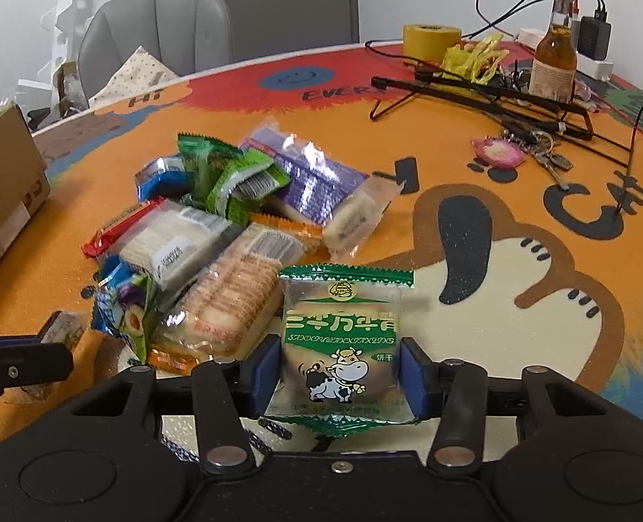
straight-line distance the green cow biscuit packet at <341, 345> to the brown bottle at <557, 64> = 0.395 m
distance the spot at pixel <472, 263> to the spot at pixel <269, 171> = 0.135 m
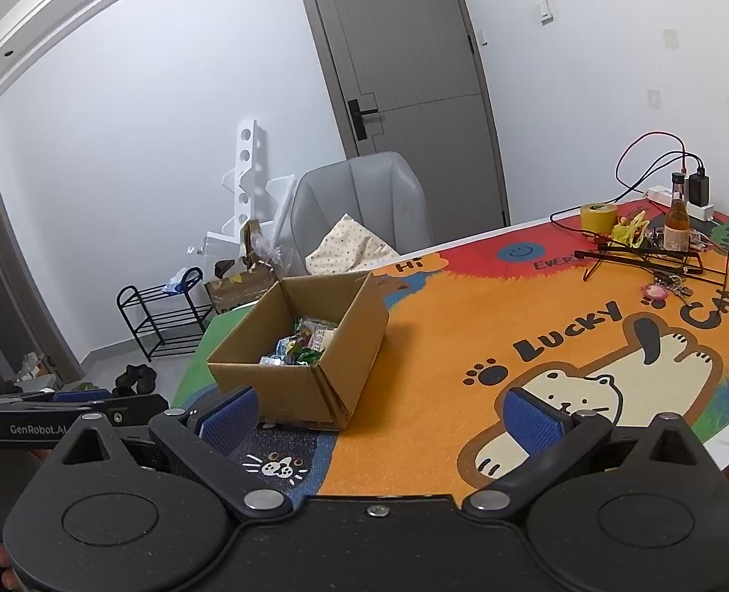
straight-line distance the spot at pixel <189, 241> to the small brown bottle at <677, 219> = 2.385 m
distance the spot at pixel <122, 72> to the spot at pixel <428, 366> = 2.471 m
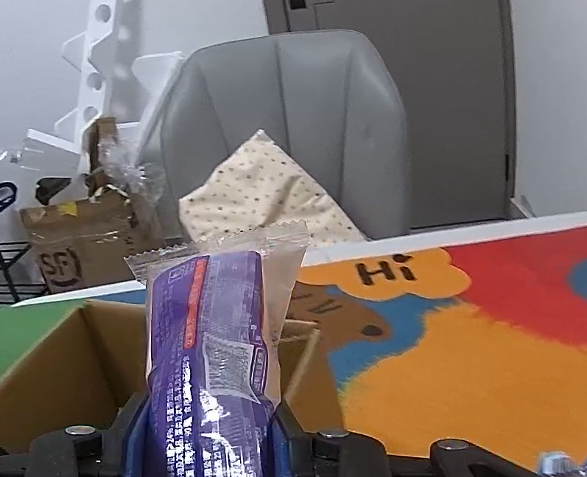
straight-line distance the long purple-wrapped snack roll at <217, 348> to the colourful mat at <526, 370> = 0.317 m
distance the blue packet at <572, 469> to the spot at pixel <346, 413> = 0.160 m
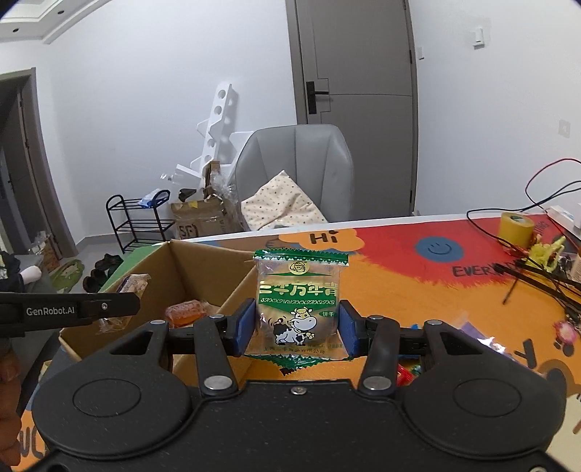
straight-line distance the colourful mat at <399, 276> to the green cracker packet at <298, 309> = 0.312 m
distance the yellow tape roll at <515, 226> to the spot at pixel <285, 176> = 0.856 m
